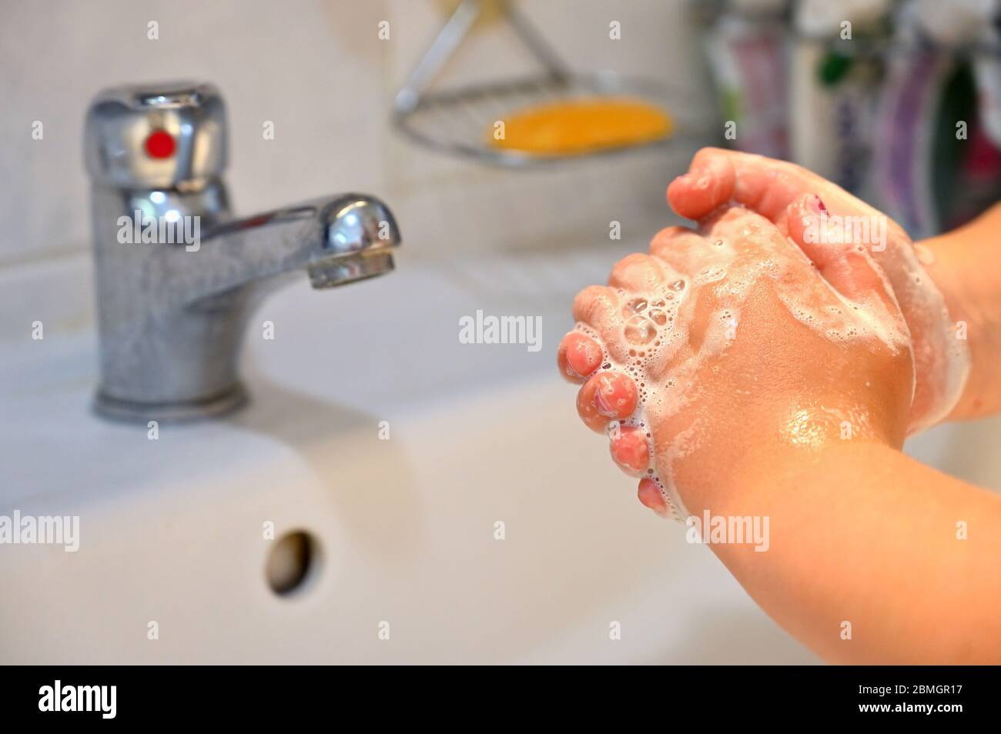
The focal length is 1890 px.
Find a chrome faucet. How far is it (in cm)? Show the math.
Position in the image: (195, 251)
Edges: (189, 83), (204, 416)
Size in the image = √((204 - 189)² + (416 - 83)²) = 333 px
Real size ≈ 12.7 cm
Depth = focal length · real size / size in the image = 1890 · 12.7 / 333 = 72.1 cm
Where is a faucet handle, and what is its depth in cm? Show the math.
Position in the image: (155, 135)
Edges: (84, 144), (225, 126)
Size in the image = √((225 - 84)² + (144 - 126)²) = 142 px
Real size ≈ 5.3 cm
Depth = focal length · real size / size in the image = 1890 · 5.3 / 142 = 70.5 cm
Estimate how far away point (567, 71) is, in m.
0.985
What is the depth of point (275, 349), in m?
0.852
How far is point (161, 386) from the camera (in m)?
0.756
